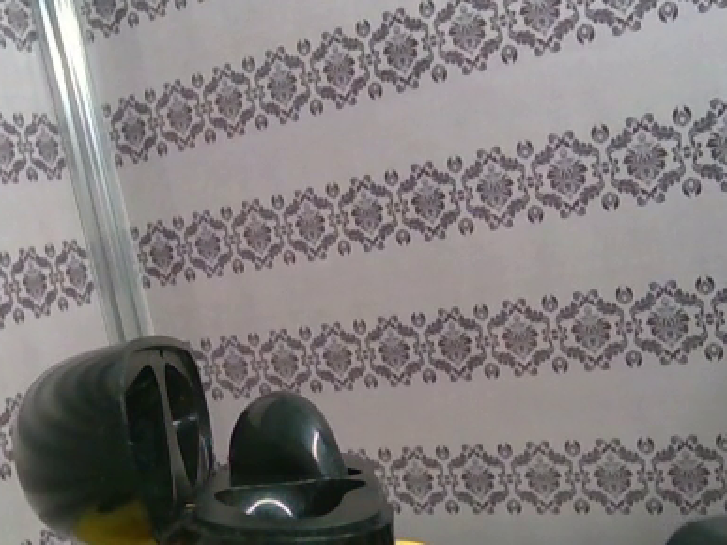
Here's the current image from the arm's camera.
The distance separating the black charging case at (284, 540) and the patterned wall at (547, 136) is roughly 24.1 inches.
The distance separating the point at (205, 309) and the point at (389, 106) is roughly 11.3 inches.
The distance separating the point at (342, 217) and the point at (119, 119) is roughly 10.8 inches.
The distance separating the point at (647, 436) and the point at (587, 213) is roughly 7.8 inches.
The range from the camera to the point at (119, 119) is 30.6 inches.
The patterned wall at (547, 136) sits 25.0 inches from the camera.
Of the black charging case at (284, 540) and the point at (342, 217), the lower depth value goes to the black charging case at (284, 540).
